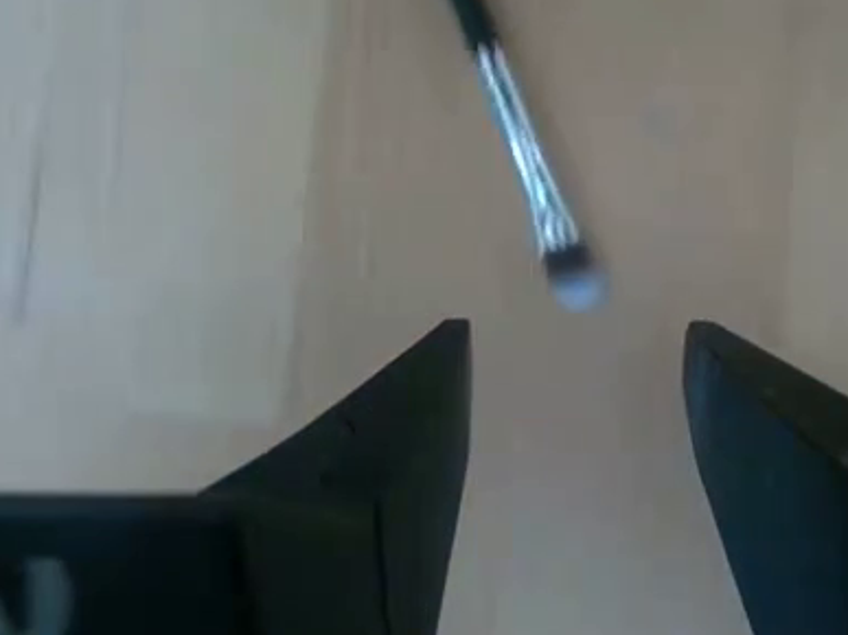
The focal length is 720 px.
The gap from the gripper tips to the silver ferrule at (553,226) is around 32 millimeters.
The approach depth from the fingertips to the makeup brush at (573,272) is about 25 millimeters.
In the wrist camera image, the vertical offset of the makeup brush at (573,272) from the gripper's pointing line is 7 millimeters up.
